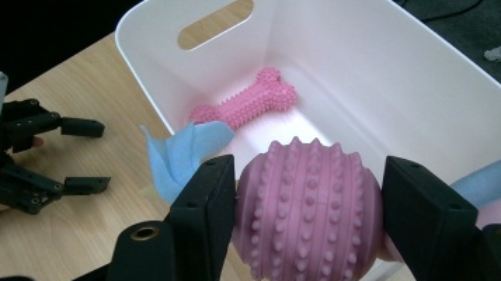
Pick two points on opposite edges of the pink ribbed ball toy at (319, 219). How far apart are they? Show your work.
True span ~ 4.6 cm
Endpoints: (236, 210), (380, 226)
Apparent span = sqrt((380 - 236)**2 + (226 - 210)**2) = 145 px
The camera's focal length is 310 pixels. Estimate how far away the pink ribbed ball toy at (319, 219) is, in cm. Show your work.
Depth = focal length * true span / apparent span = 310 * 4.6 / 145 = 9.8 cm
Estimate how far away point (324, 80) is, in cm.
35.2
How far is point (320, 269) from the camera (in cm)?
9.1
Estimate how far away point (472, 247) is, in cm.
7.2
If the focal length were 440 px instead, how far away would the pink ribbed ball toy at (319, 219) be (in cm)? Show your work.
Depth = focal length * true span / apparent span = 440 * 4.6 / 145 = 14.0 cm
